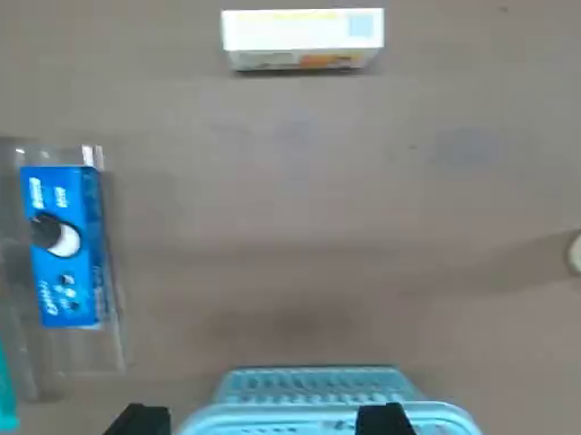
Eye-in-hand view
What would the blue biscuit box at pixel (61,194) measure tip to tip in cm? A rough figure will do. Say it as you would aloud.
seventeen centimetres
